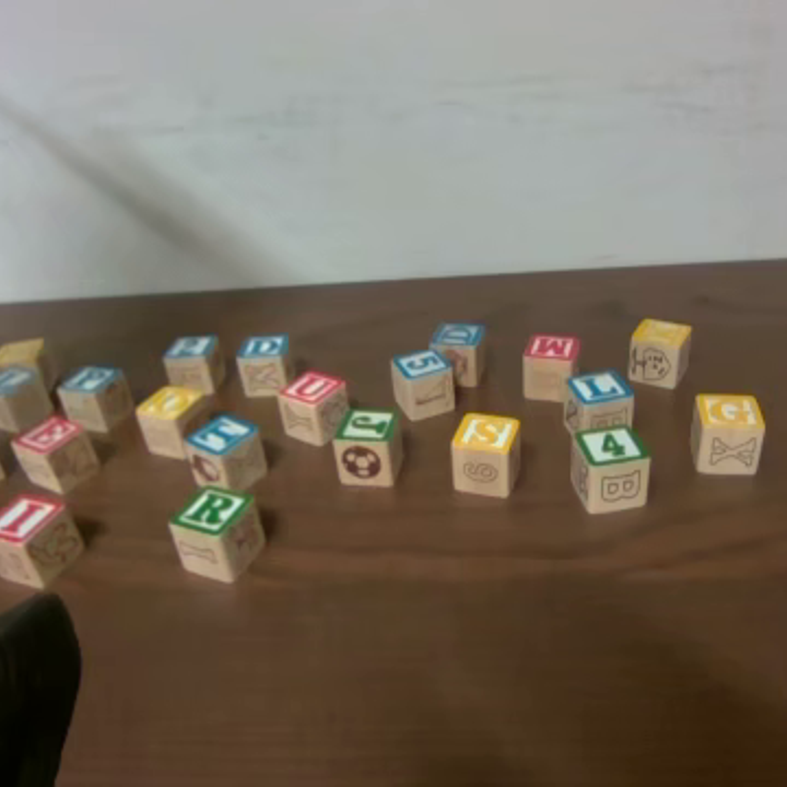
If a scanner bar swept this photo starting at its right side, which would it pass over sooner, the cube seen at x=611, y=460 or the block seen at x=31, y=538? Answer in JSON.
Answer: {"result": "the cube"}
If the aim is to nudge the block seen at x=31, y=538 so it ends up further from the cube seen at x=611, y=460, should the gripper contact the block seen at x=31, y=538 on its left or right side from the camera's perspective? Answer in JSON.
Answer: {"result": "right"}
